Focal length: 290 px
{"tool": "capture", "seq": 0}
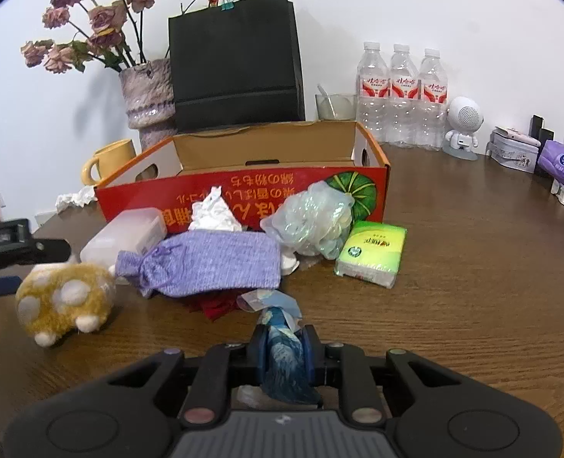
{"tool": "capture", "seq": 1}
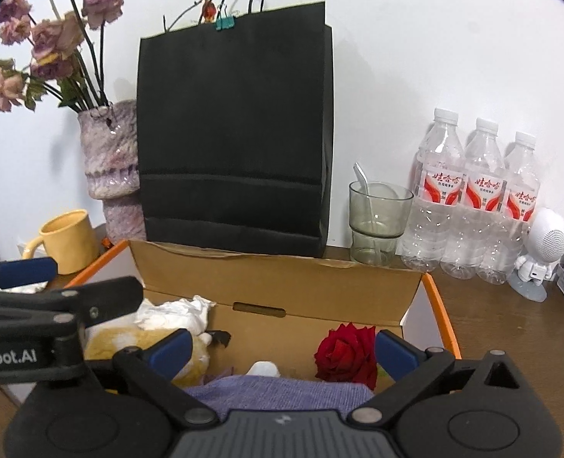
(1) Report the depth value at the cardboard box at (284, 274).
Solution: The camera is 27.6 cm from the cardboard box at (284, 274).
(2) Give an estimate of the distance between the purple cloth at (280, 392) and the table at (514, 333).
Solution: It comes to 31.1 cm.
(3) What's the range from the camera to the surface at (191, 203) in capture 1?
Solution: I'd say 36.2 cm.
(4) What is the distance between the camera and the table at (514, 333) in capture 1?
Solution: It's 24.8 cm away.
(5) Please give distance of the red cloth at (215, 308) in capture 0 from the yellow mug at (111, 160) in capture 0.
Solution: 48.9 cm or so.
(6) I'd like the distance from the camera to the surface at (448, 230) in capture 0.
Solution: Looks like 28.2 cm.
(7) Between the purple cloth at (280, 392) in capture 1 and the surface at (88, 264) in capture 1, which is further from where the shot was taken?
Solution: The surface at (88, 264) in capture 1 is further away.
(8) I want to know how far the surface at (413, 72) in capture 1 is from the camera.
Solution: I'd estimate 32.0 cm.
